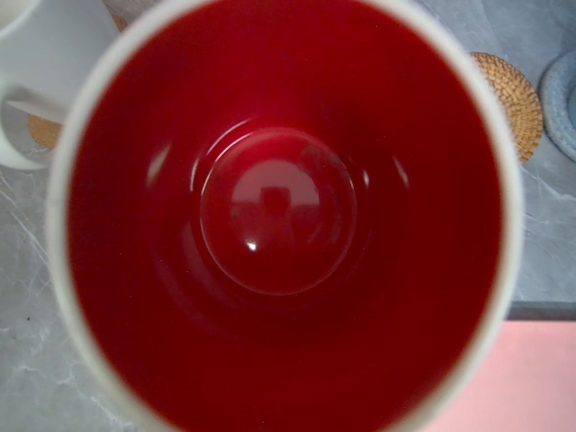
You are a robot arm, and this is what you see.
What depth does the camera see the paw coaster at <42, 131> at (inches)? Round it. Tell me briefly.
The paw coaster at <42, 131> has a depth from the camera of 7 in.

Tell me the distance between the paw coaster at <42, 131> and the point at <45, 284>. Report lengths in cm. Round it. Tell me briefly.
From the paw coaster at <42, 131> to the point at <45, 284> it is 12 cm.

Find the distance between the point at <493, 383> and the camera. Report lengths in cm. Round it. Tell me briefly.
The point at <493, 383> sits 20 cm from the camera.

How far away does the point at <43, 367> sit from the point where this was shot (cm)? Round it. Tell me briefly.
The point at <43, 367> has a depth from the camera of 18 cm.

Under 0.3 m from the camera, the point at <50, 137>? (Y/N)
Y

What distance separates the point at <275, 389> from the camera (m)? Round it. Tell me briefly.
The point at <275, 389> lies at roughly 0.07 m from the camera.

